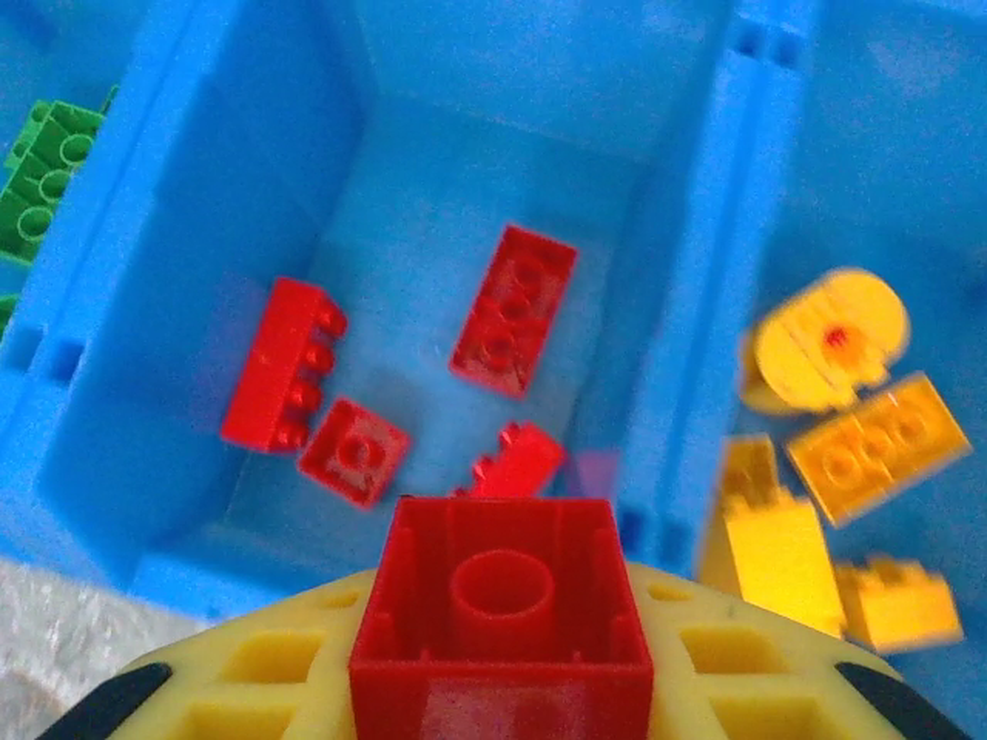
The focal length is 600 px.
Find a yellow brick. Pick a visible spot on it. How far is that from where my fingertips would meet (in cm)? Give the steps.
Where the fingertips would meet: at (502, 598), depth ≈ 9.3 cm
Yellow brick: at (855, 461), depth ≈ 22.7 cm
Forward = object depth - fingertip depth = 22.7 - 9.3 = 13.4 cm
Right of the fingertips ≈ 13.6 cm
Down from the fingertips ≈ -0.1 cm
Distance = √(forward² + right² + down²) = √(13.4² + 13.6² + (-0.1)²) = 19.1 cm
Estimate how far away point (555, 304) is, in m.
0.239
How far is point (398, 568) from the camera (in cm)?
7.8
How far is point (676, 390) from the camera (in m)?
0.144
